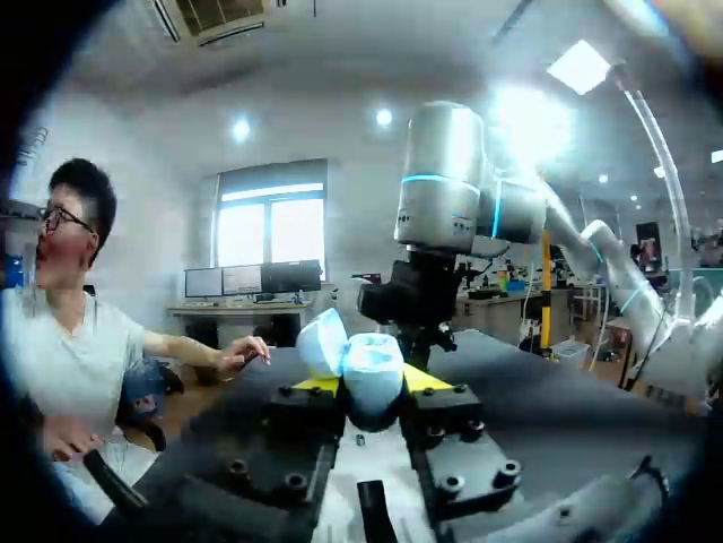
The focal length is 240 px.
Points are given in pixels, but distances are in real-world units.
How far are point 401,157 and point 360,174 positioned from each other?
603 millimetres

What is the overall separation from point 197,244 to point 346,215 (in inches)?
80.06

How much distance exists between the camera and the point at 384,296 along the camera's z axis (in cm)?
26.0

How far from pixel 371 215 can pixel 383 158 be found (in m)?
0.810

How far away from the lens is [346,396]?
91mm

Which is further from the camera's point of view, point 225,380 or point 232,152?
point 232,152

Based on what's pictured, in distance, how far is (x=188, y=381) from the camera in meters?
1.654

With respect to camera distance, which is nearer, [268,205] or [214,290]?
[214,290]

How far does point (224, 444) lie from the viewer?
204 mm

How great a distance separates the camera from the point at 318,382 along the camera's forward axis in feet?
0.289

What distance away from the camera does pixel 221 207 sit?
2680 millimetres

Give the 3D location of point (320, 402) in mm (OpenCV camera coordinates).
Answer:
(-18, 43, 73)

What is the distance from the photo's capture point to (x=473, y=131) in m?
0.222

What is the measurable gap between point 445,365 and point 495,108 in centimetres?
299.3

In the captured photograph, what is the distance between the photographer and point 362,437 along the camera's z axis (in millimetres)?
234

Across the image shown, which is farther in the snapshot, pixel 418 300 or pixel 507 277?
pixel 507 277

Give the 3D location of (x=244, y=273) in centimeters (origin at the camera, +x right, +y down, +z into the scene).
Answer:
(-137.7, -3.7, 231.2)
